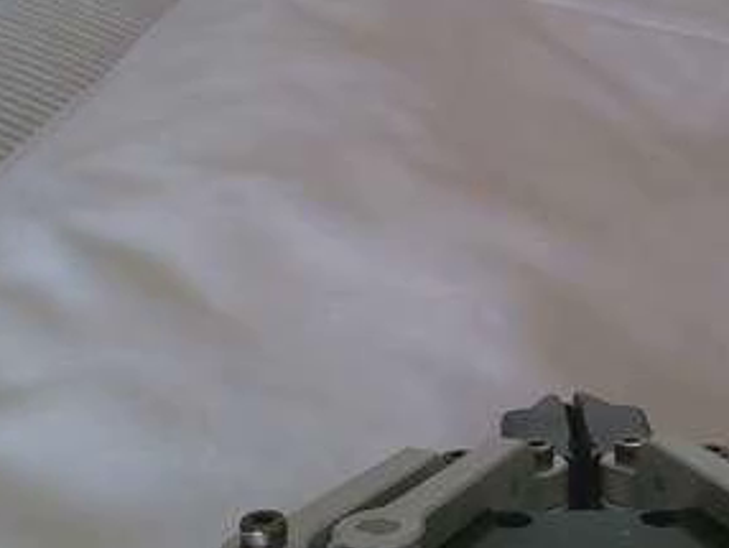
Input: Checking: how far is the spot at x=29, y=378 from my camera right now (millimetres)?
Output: 237 millimetres.
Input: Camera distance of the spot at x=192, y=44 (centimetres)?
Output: The camera is 38.7 centimetres from the spot at x=192, y=44.
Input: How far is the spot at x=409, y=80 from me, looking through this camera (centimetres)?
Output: It's 39.1 centimetres away.
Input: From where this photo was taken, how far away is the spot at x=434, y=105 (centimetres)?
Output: I'd say 37.8 centimetres.
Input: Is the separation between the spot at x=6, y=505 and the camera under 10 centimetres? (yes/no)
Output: No.
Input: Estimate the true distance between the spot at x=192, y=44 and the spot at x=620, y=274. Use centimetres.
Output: I'd say 18.4 centimetres.
